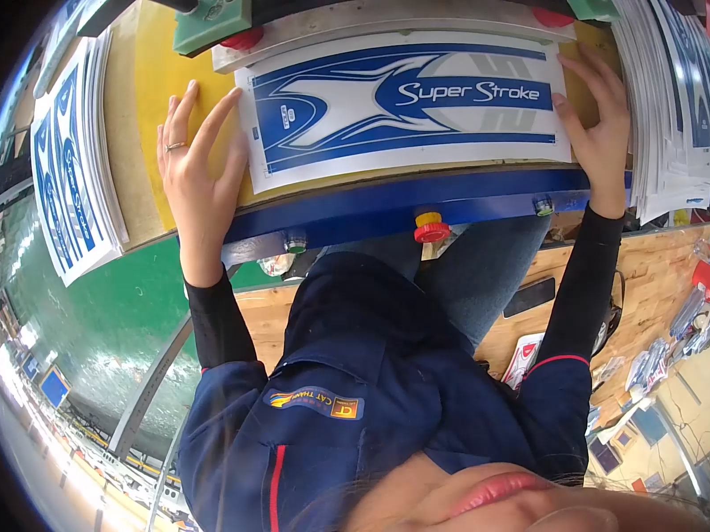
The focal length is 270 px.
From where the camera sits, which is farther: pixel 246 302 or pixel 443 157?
pixel 246 302

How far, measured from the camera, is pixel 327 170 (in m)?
0.22

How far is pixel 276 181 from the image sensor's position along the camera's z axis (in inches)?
8.87

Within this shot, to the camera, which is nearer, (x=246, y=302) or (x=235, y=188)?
(x=235, y=188)

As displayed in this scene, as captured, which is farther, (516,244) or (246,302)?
(246,302)

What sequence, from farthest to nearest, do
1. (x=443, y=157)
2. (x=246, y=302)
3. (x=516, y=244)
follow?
(x=246, y=302) → (x=516, y=244) → (x=443, y=157)

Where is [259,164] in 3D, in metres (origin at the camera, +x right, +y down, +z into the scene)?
(-0.086, -0.089, 0.219)

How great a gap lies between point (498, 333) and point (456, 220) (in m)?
0.51

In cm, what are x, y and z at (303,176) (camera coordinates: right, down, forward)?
(-4.6, -7.7, 22.3)

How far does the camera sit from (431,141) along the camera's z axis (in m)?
0.20

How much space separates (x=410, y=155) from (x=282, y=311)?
1.695ft

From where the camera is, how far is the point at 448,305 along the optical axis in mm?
473

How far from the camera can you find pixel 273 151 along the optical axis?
21.4 centimetres

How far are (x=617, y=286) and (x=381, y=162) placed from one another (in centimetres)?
88.8

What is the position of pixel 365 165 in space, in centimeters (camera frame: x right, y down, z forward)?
(0.7, -8.4, 21.6)

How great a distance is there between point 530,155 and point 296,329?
0.40 m

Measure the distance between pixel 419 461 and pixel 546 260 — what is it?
582 mm

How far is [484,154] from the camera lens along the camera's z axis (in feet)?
0.68

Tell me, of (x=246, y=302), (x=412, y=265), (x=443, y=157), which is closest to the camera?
(x=443, y=157)

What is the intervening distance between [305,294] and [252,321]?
0.27 meters

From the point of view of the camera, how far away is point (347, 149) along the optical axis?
0.695 ft

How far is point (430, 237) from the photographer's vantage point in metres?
0.29

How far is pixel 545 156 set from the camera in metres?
0.20
